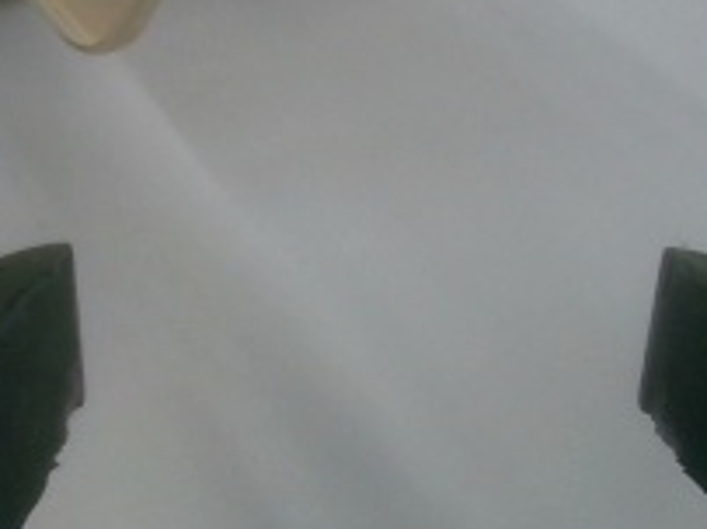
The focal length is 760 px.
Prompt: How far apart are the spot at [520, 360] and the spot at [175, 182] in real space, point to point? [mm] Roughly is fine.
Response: 124mm

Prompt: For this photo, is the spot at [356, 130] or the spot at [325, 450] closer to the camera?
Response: the spot at [325, 450]

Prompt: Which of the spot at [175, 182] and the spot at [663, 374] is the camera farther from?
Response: the spot at [175, 182]

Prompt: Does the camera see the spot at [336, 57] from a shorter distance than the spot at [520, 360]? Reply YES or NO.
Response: NO

